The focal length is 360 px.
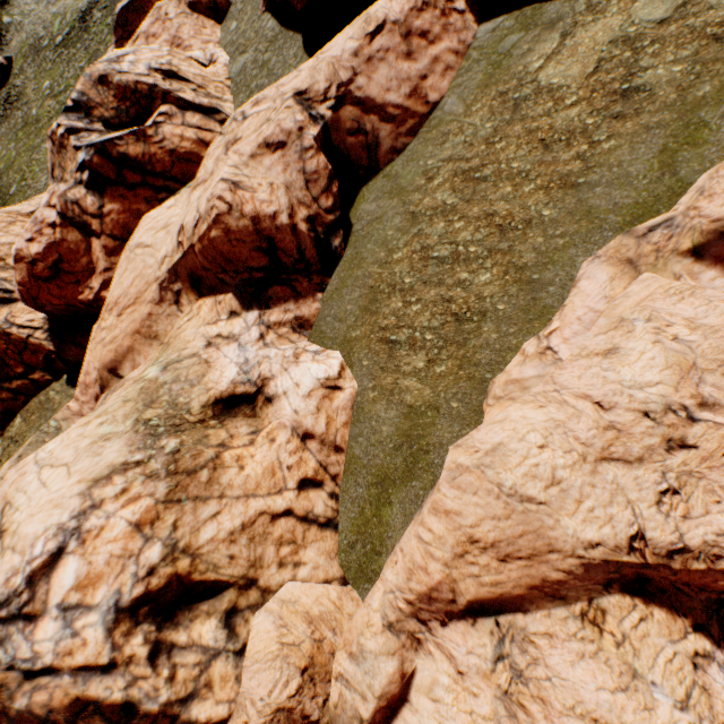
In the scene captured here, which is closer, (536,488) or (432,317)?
(536,488)

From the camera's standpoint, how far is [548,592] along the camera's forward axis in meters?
6.41

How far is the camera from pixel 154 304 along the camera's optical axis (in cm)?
1514

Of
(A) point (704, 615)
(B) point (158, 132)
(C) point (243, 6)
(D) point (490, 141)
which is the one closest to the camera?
(A) point (704, 615)

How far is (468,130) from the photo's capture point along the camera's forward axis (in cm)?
1253

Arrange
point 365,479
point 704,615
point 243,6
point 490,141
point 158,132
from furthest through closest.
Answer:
point 243,6
point 158,132
point 490,141
point 365,479
point 704,615

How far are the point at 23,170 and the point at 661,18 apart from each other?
50.7 meters

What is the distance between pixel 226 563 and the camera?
346 inches

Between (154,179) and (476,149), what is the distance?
16.7 metres

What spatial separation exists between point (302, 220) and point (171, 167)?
1194 cm

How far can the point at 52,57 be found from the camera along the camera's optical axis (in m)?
41.5

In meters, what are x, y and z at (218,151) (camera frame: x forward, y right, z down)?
(15.20, -6.01, -8.86)

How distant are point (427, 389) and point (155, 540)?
767 cm

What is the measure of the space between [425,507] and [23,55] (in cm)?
6935

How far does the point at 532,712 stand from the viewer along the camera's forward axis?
19.5ft

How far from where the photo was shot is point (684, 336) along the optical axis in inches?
249

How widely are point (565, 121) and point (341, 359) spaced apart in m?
9.83

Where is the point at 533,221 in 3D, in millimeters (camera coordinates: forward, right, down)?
(10344, 4897, -4024)

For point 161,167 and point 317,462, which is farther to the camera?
point 161,167

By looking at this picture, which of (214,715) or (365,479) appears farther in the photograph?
(365,479)

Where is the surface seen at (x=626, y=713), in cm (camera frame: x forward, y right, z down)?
(532, 389, 517)

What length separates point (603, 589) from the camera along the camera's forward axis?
6105 millimetres

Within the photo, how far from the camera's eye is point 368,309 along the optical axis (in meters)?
12.1
